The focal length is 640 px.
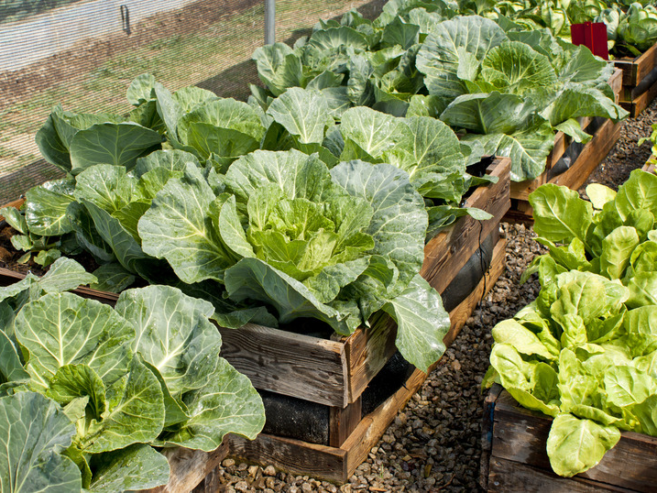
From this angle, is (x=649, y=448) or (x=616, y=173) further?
(x=616, y=173)

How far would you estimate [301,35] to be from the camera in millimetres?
4819

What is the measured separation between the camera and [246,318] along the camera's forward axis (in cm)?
211

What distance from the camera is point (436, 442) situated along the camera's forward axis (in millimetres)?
2576

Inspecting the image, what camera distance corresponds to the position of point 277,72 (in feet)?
13.0

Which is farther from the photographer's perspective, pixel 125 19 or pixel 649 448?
pixel 125 19

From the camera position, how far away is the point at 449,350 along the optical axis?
10.1ft

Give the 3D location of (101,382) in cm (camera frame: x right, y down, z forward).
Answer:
(-53, 32, 149)

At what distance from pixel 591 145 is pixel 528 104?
1.28 metres

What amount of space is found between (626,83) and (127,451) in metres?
5.21

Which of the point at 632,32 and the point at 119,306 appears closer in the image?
the point at 119,306

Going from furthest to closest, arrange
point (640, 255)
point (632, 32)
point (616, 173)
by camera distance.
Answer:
point (632, 32)
point (616, 173)
point (640, 255)

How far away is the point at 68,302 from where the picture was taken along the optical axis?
1.62 meters

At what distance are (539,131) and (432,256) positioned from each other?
1561 millimetres

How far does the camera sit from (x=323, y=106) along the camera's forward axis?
2.82 m

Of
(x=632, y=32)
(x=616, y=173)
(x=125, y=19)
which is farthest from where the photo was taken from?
(x=632, y=32)

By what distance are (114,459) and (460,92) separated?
2.93m

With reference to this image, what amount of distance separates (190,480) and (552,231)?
1.89 m

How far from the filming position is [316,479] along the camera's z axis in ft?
7.79

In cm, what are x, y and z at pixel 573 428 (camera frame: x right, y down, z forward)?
(71, 53, 187)

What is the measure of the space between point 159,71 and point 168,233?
1737 mm

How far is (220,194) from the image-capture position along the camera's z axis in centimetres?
225

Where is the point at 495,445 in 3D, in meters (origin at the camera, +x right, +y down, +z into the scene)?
(0.53, 0.63, 2.03)
